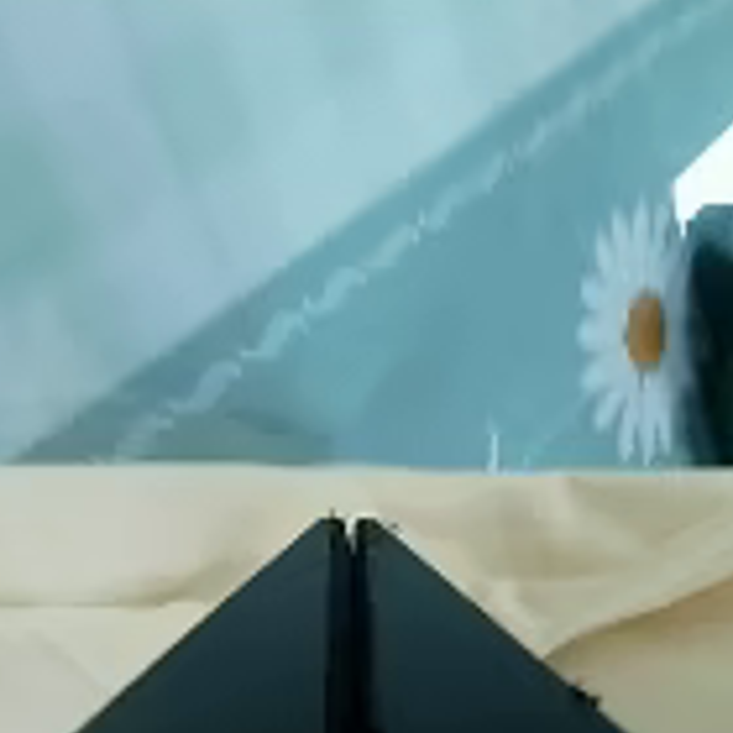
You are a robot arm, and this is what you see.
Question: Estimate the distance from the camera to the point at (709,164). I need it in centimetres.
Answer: 65.1

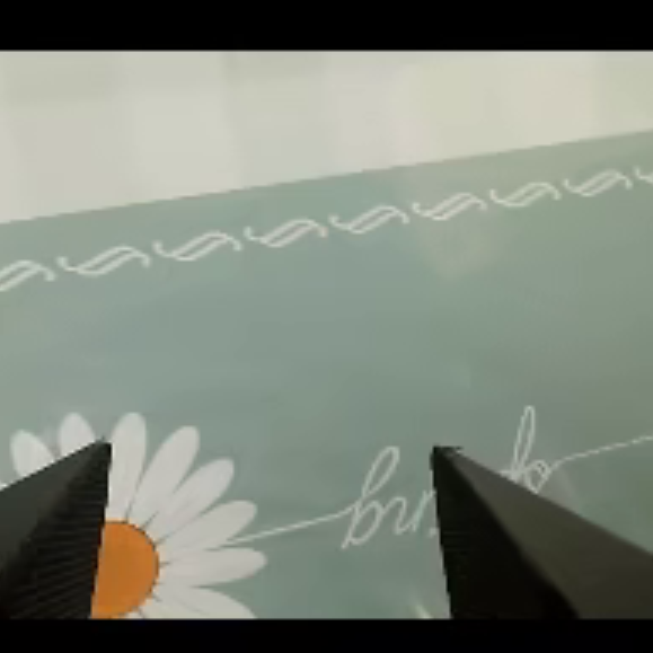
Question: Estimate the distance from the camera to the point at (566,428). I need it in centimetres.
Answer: 35.2

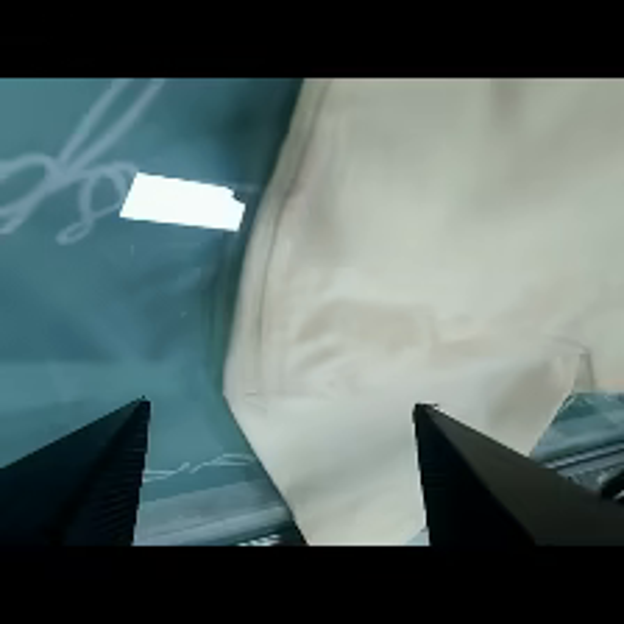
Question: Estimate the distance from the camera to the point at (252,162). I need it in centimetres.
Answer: 16.3

